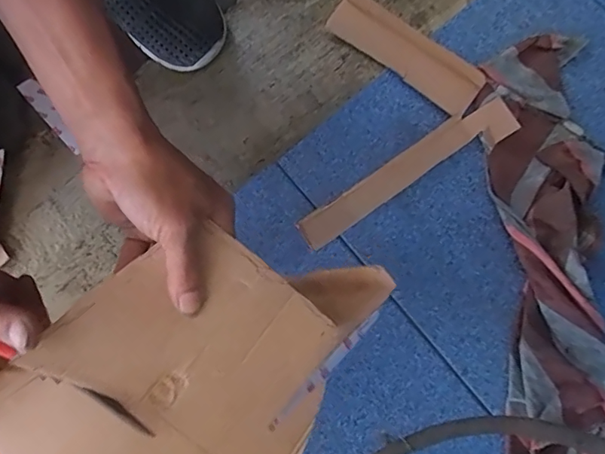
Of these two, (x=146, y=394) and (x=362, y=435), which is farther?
(x=362, y=435)

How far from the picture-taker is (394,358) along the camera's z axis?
1.635ft

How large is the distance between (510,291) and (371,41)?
0.307 m

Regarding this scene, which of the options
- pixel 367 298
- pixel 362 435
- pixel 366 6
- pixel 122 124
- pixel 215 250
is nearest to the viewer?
pixel 122 124

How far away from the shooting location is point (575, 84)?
57.0 centimetres

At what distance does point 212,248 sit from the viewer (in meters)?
0.327

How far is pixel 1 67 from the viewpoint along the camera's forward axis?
52.7 centimetres

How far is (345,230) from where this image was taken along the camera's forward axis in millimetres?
505

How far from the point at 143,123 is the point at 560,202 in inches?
16.69

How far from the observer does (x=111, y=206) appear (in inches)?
12.14

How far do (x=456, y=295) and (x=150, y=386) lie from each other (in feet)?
1.093

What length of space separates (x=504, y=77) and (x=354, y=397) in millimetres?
377

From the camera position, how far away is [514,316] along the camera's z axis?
1.690ft

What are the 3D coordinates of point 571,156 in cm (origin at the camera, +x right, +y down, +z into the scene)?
(28.2, -7.5, 53.5)

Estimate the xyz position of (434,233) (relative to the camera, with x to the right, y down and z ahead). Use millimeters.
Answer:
(136, 7, 521)

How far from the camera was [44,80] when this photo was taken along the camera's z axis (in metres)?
0.296

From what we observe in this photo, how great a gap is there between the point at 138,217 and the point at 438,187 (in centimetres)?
34.5

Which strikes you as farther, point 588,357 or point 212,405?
point 588,357

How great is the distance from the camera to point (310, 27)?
555 millimetres

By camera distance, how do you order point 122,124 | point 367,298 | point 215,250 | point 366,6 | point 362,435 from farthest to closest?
point 366,6 → point 362,435 → point 367,298 → point 215,250 → point 122,124

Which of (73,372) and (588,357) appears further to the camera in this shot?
(588,357)

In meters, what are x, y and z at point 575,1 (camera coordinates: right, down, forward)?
(0.313, -0.262, 0.587)

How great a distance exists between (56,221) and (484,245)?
454 mm
